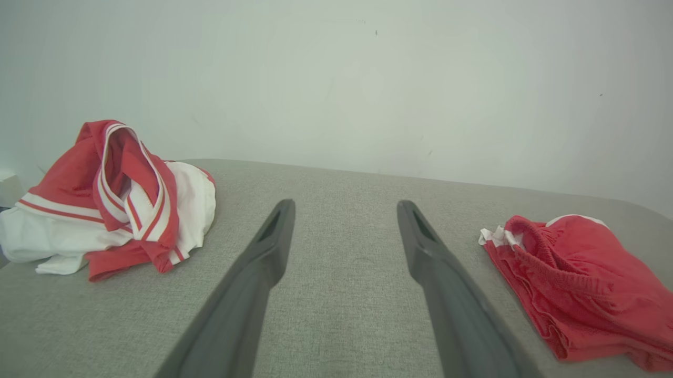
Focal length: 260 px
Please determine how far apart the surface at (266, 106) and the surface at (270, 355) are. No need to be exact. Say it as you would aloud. five hundred forty-two millimetres
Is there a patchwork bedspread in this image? no
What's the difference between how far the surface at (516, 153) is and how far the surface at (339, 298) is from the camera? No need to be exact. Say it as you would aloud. four hundred twenty-three millimetres
